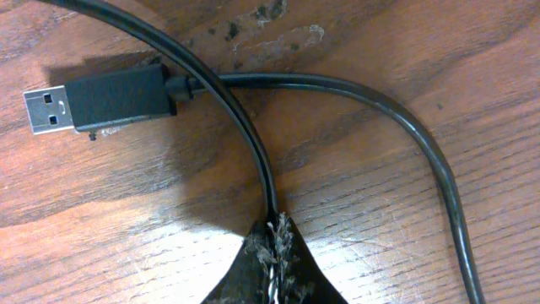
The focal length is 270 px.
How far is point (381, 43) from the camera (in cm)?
7.7
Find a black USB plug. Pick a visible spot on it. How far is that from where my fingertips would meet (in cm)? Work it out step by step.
Where the fingertips would meet: at (266, 251), depth: about 9.5 cm
Black USB plug: at (119, 98), depth: about 7.8 cm
Forward = object depth - fingertip depth = 7.8 - 9.5 = -1.7 cm
Right of the fingertips: about -4.2 cm
Down from the fingertips: about -5.0 cm
Straight-line distance = sqrt(forward^2 + right^2 + down^2) = sqrt((-1.7)^2 + (-4.2)^2 + (-5.0)^2) = 6.7 cm
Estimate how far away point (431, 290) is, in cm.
10.3
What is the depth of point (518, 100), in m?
0.082
